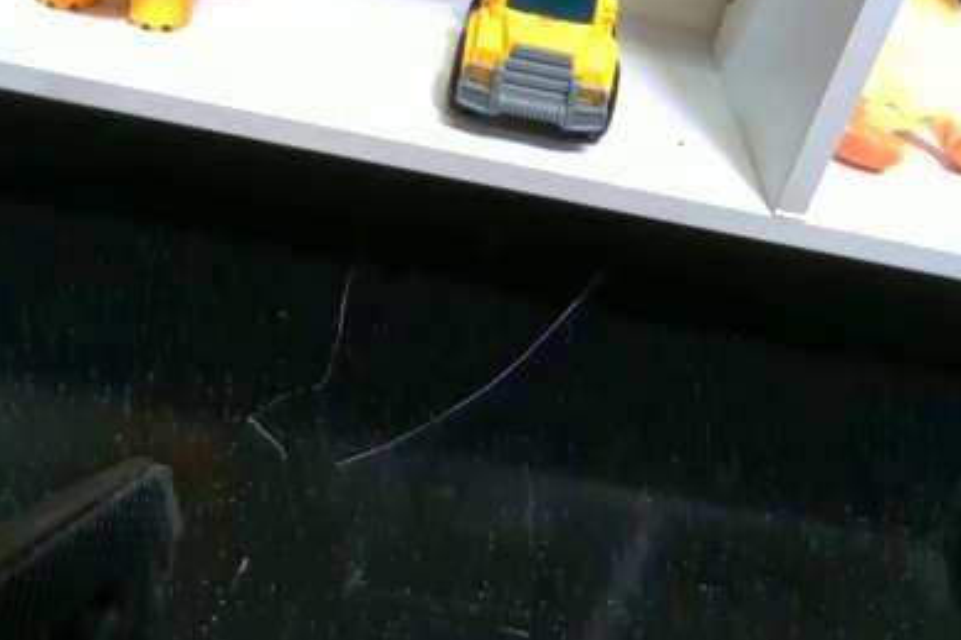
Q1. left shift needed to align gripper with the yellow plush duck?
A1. no

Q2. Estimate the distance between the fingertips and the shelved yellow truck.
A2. 213 millimeters

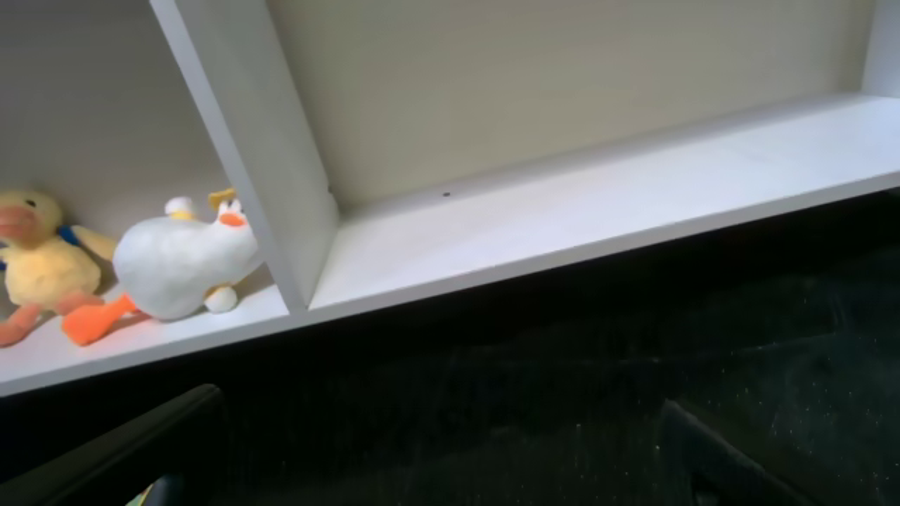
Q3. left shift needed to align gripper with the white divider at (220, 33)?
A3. yes

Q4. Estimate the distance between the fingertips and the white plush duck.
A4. 289 millimeters

